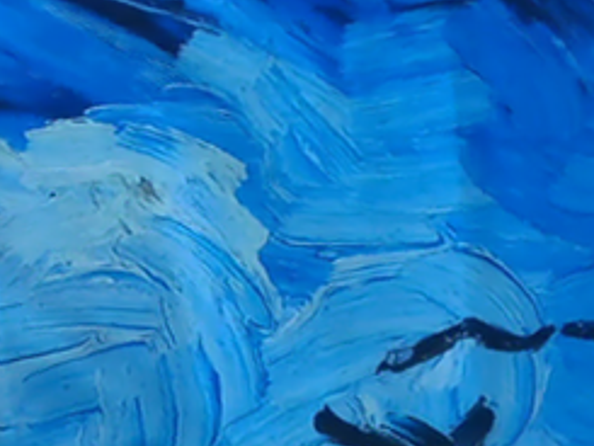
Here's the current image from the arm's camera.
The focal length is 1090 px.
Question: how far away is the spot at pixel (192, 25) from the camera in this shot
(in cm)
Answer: Around 43 centimeters.

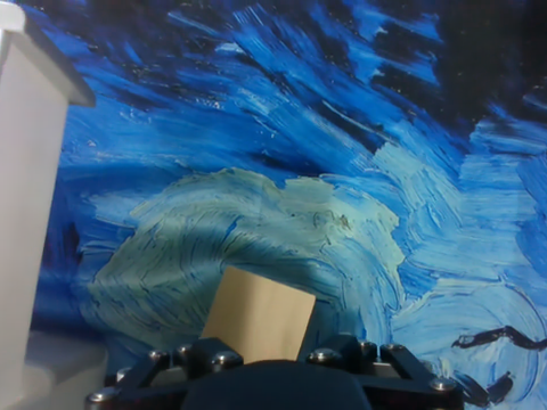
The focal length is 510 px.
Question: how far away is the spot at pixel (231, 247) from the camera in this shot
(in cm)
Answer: Around 37 centimeters.

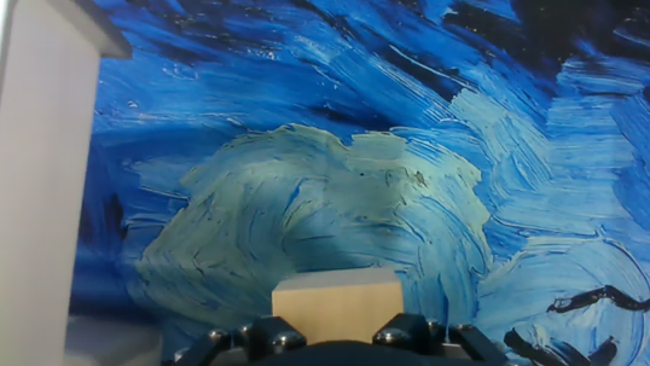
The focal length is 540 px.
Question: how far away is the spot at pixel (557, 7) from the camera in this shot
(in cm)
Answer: Around 36 centimeters.

